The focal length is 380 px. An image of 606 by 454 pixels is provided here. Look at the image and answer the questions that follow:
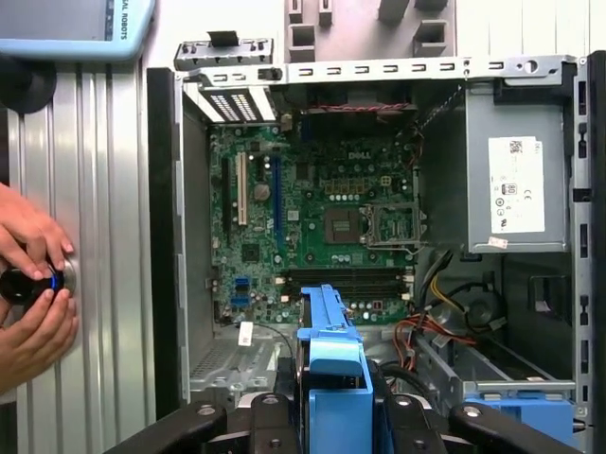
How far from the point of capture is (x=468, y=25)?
0.46 meters

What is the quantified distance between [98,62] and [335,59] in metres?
0.29

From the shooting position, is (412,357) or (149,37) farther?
(149,37)

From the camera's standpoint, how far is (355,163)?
0.45 metres

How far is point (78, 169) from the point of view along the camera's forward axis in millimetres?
480

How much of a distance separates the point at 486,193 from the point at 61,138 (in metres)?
0.50

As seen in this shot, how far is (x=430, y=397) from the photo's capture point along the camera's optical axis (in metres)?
0.36

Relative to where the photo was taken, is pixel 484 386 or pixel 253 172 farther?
pixel 253 172

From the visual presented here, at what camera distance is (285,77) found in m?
0.29

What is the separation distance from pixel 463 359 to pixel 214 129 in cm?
39.4

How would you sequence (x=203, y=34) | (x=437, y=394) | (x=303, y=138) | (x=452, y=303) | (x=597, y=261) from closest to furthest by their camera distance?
1. (x=597, y=261)
2. (x=437, y=394)
3. (x=452, y=303)
4. (x=303, y=138)
5. (x=203, y=34)

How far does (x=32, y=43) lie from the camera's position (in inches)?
17.54

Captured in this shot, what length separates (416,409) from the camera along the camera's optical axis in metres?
0.10

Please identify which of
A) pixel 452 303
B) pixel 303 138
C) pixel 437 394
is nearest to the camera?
pixel 437 394

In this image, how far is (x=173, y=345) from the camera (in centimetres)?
30.1

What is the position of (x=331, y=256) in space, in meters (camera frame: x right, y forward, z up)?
(0.035, 0.450, -0.030)

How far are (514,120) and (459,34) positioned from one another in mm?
223

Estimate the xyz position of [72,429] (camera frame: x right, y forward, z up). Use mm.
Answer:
(-302, 485, -260)

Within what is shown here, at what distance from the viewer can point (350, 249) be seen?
448 mm

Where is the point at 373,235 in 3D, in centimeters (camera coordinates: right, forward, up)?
(8.3, 44.3, -0.4)

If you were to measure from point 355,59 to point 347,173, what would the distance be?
145mm

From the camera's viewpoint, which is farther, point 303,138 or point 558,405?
point 303,138

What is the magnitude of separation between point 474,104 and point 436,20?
6.81 inches
